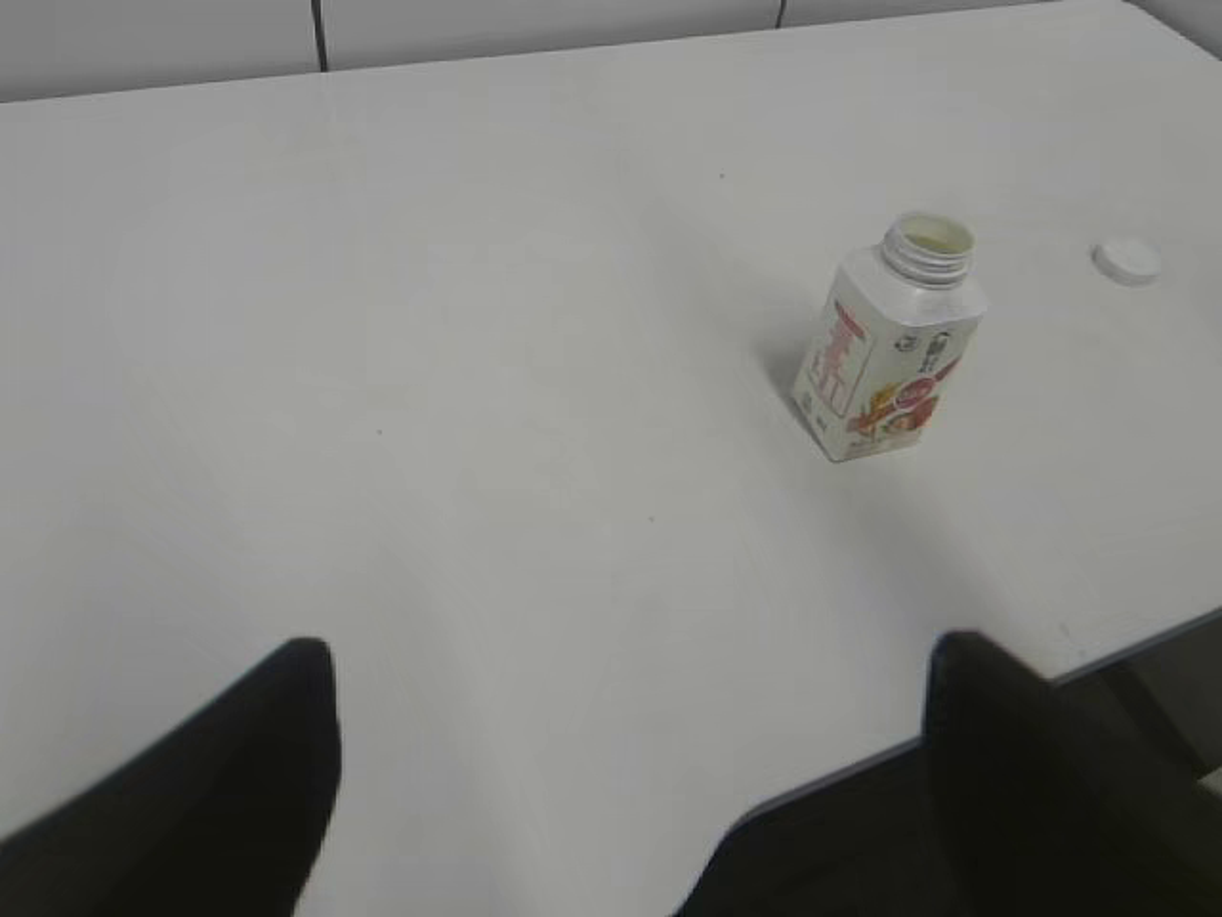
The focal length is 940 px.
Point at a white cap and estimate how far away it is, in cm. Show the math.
Location: (1131, 262)
Opposite edges: (1097, 265), (1160, 259)
Span in pixels = √((1160 − 1097)² + (265 − 259)²) = 63 px
Actual span ≈ 4.2 cm
Depth = focal length × actual span ÷ span in pixels = 940 × 4.2 ÷ 63 = 62.7 cm
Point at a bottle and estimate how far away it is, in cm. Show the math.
Location: (905, 306)
Opposite edges: (826, 454), (948, 218)
Span in pixels = √((948 − 826)² + (454 − 218)²) = 266 px
Actual span ≈ 12.4 cm
Depth = focal length × actual span ÷ span in pixels = 940 × 12.4 ÷ 266 = 43.8 cm
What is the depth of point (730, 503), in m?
0.45
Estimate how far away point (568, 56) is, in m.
0.73
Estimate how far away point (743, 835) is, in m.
0.34
